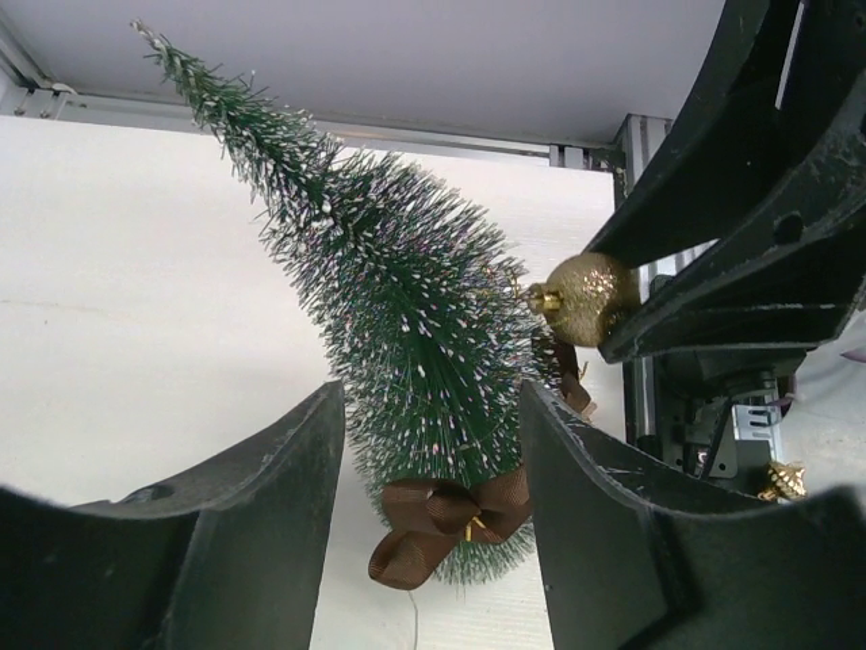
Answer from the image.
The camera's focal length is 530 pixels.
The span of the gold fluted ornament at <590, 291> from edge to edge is 3.5 centimeters.
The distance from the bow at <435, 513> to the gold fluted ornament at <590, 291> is 10.1 centimeters.
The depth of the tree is 16.7 centimeters.
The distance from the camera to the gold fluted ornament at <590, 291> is 19.5 centimeters.
